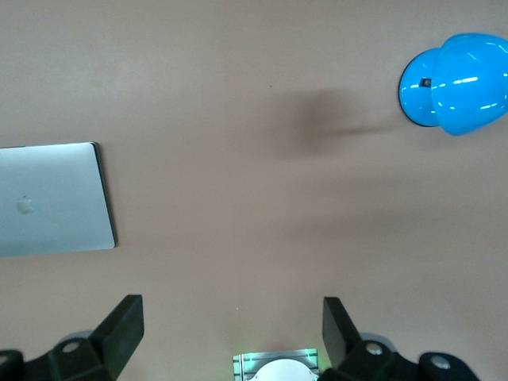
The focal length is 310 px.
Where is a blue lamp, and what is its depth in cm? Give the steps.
Position in the image: (456, 80)
Opposite edges: (452, 36), (452, 135)
Apparent size = 135 − 36 = 99 px
Actual size ≈ 11.3 cm
Depth = focal length × actual size ÷ apparent size = 310 × 11.3 ÷ 99 = 35.4 cm
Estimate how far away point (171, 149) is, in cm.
57.8
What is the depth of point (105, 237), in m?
0.605
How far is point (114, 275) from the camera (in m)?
0.635
